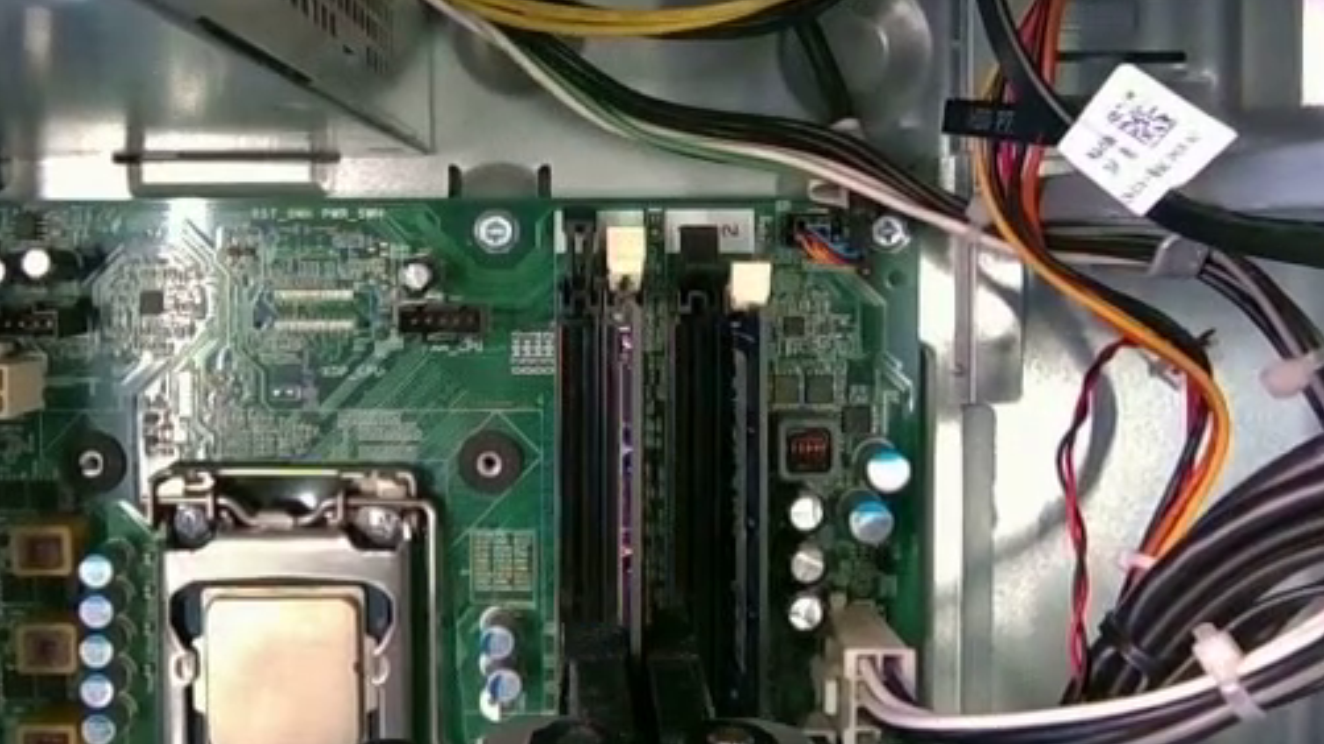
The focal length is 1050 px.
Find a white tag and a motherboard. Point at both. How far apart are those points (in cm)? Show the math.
White tag: pixel (1140, 138), depth ≈ 11.5 cm
Motherboard: pixel (138, 507), depth ≈ 19.5 cm
Gap across the image ≈ 15.6 cm
Depth gap = 19.5 − 11.5 = 8.0 cm
Distance = √(gap across the image² + depth gap²) = √(15.6² + 8.0²) = 17.5 cm
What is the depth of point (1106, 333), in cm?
20.3
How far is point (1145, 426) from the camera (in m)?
0.210
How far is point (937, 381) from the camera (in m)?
0.201
